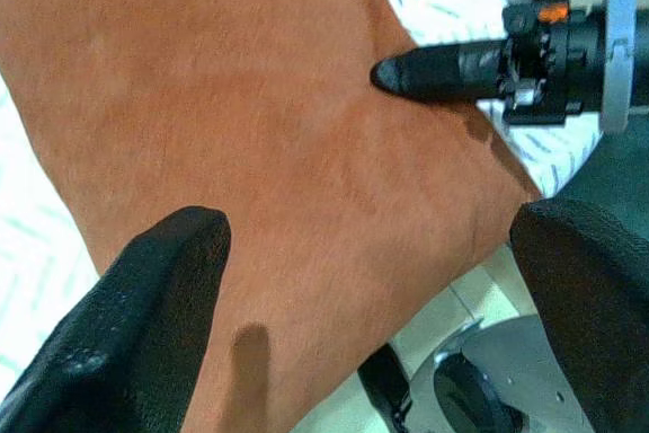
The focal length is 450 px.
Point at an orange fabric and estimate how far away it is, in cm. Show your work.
Location: (185, 56)
Opposite edges: (70, 207), (411, 44)
Size in the image = sqrt((411 - 70)^2 + (207 - 44)^2) = 378 px
Actual size ≈ 22.9 cm
Depth = focal length * actual size / size in the image = 450 * 22.9 / 378 = 27.3 cm
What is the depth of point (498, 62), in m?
0.23
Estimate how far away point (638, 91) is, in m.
0.21
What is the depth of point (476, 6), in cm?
39.1
